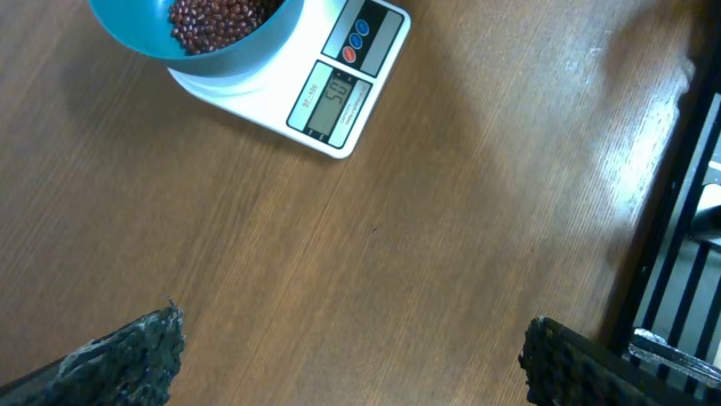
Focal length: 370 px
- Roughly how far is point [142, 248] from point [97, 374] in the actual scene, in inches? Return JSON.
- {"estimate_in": 12.5}
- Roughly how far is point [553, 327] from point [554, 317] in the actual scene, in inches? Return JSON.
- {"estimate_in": 10.0}
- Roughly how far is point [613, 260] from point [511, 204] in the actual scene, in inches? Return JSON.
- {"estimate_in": 3.7}
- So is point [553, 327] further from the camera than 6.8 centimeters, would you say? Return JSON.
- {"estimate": true}
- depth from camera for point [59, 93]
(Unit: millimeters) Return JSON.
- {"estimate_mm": 374}
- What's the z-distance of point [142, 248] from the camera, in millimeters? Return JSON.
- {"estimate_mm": 341}
